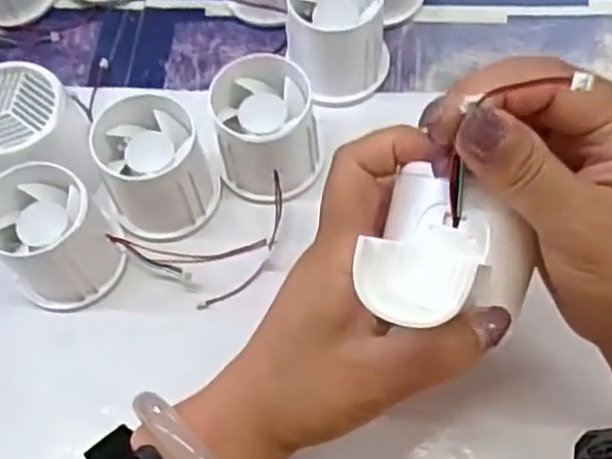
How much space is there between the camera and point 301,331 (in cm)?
25.5

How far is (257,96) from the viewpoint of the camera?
0.368 meters

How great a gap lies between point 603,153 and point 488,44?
0.684 ft

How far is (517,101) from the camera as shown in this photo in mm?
226

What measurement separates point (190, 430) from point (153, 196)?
0.136 meters

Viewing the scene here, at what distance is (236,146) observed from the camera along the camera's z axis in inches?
14.06

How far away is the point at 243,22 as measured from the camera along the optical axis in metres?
0.447

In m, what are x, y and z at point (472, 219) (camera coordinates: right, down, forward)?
(0.057, -0.003, 0.244)

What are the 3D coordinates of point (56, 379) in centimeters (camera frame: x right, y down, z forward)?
(-14.2, 8.6, 39.4)

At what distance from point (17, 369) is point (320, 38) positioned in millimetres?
240

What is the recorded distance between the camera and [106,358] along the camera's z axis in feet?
1.373

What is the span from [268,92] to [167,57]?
96 millimetres

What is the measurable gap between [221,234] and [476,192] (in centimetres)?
16.6

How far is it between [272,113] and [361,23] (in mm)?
69

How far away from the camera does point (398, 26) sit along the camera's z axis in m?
0.433

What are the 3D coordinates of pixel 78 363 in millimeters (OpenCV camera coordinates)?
(-133, 79, 405)

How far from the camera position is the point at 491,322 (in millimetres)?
239

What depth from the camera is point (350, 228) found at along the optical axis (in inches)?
10.24
